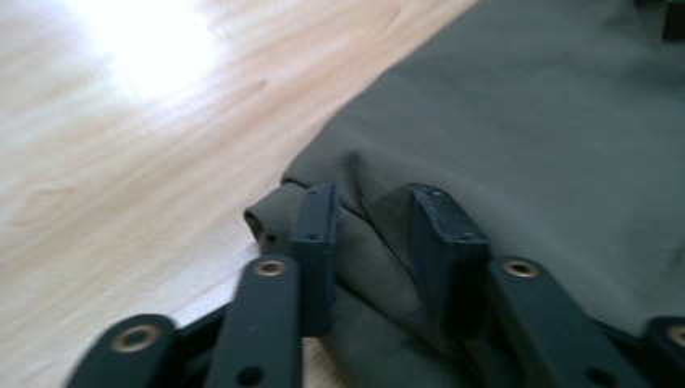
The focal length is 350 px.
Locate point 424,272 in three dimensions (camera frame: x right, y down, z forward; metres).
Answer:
(0.020, 0.019, 0.087)

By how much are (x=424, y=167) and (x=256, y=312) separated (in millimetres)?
82

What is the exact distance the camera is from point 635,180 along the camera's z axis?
148 millimetres

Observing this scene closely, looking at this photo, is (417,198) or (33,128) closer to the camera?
(417,198)

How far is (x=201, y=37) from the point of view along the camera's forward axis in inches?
7.25

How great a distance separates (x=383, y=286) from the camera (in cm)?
9.6

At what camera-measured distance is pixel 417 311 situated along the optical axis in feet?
0.299

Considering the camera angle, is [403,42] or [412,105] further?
[403,42]

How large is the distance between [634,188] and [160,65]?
0.221 meters

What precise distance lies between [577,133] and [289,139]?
134 millimetres

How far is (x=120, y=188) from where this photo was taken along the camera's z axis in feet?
0.456

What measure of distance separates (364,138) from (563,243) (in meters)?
0.080

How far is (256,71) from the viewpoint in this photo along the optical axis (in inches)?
7.00

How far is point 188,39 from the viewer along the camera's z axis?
0.183 metres

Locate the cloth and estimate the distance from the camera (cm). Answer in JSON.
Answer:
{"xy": [525, 122], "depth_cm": 16.4}

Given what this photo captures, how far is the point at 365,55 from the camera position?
0.634ft

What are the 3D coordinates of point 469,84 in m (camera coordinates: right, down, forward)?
(0.063, -0.054, 0.174)

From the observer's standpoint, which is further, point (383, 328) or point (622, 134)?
point (622, 134)
